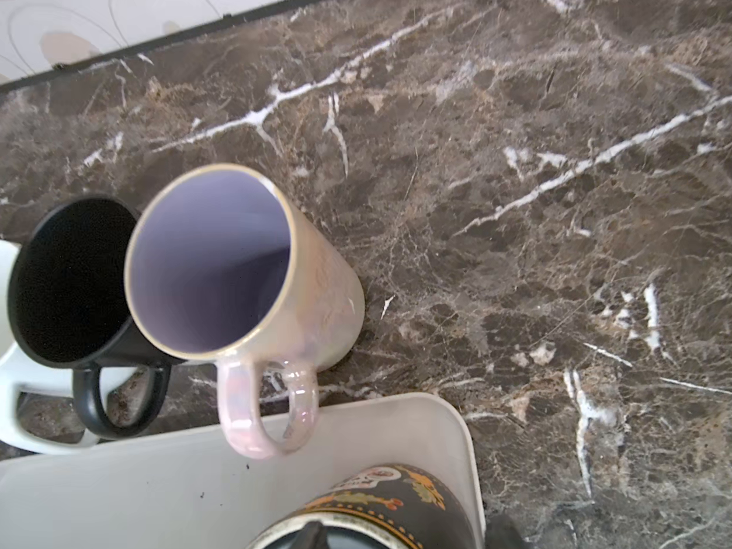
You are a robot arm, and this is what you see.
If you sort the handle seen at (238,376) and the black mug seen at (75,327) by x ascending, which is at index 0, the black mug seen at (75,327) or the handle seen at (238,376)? the black mug
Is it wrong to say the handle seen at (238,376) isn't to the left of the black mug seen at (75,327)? no
